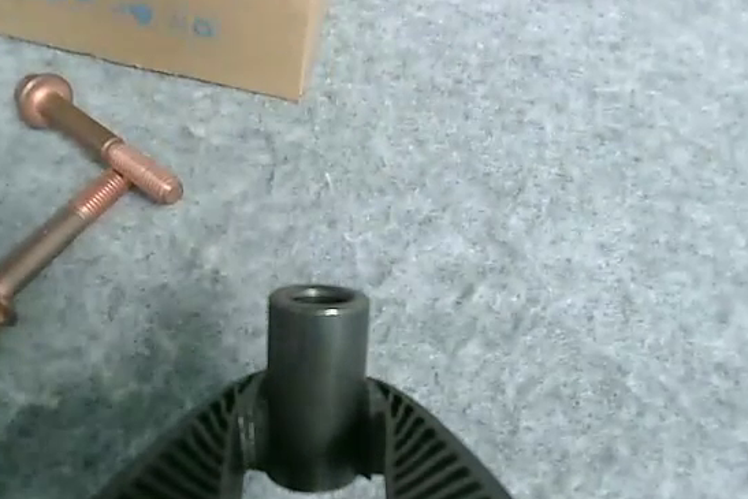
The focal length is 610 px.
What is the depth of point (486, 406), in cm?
18.7
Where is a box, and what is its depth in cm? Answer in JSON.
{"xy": [186, 11], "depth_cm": 21.9}
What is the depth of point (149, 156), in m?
0.22
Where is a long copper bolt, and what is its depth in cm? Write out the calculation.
Location: (44, 96)
Endpoints: (22, 81), (161, 202)
Size in pixels = √((161 - 22)² + (202 - 81)²) = 184 px
Physical size ≈ 6.5 cm
Depth = focal length · physical size / size in pixels = 610 · 6.5 / 184 = 21.5 cm
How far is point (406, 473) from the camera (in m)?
0.10
